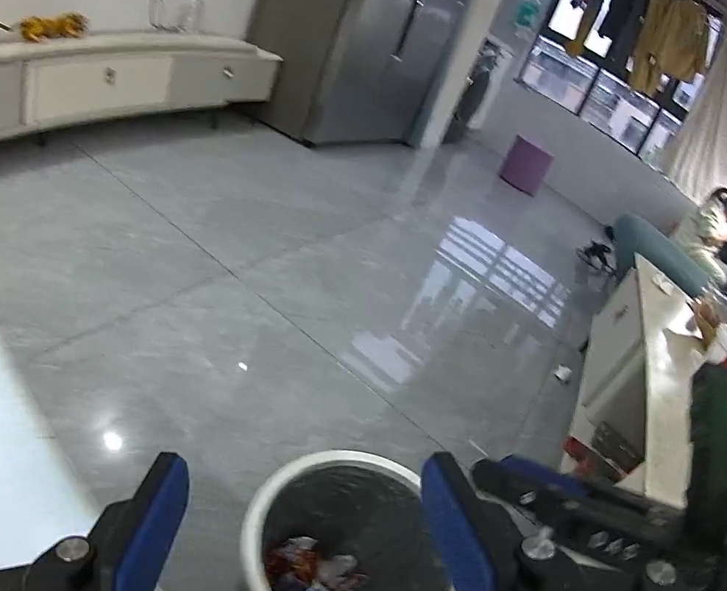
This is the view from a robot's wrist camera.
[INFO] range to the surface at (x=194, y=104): 169.9 centimeters
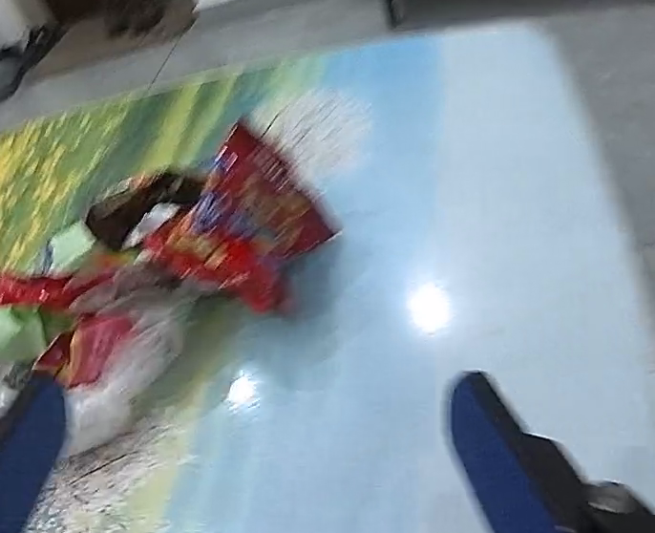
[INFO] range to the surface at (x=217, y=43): 173.6 centimeters
